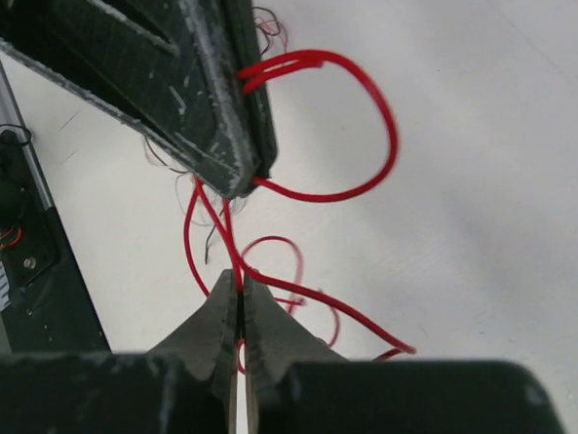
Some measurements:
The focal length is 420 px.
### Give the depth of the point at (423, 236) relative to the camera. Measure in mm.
327 mm

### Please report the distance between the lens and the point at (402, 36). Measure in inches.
14.0 in

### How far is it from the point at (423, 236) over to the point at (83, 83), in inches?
10.8 in

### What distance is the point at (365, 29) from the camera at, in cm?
36.8 cm

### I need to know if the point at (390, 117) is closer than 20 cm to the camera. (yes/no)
no

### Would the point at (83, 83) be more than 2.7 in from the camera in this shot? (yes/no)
yes

